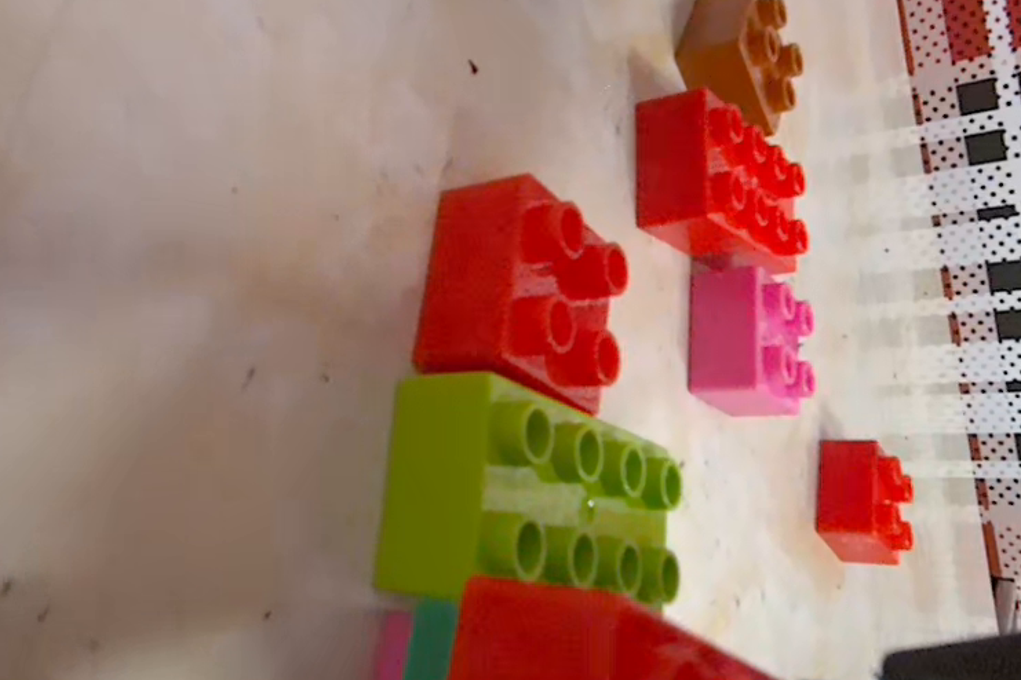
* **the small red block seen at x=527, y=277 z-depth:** 15.6 centimeters
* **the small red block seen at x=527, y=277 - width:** 3.4 centimeters
